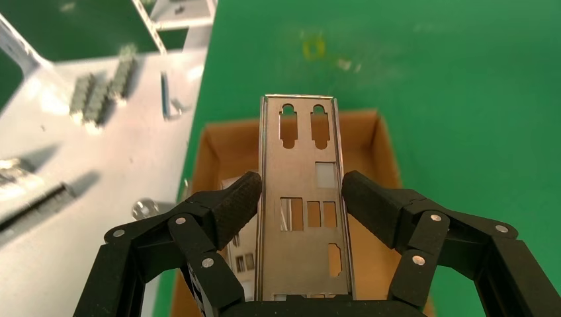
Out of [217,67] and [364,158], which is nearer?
[364,158]

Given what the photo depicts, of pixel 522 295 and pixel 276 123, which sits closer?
pixel 522 295

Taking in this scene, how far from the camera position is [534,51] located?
0.371 meters

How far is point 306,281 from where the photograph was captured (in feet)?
0.467

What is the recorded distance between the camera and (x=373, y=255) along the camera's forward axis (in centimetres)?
26.3

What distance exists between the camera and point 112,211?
43.3 centimetres

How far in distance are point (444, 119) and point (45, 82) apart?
774 millimetres

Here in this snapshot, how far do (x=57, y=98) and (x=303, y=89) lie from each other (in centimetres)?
53.9

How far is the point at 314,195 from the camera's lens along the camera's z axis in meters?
0.162

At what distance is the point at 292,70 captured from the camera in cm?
39.7

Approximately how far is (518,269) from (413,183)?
0.704ft

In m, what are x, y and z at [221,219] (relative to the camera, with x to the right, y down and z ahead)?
(-0.026, 0.025, 0.124)

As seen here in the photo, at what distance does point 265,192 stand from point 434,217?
0.085 m

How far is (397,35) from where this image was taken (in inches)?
16.16

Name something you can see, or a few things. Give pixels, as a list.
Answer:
- punched metal plate [304,211]

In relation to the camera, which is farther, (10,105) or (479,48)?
(10,105)

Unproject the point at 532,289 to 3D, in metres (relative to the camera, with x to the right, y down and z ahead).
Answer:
(0.070, 0.036, 0.080)

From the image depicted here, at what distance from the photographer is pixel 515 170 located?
11.41 inches
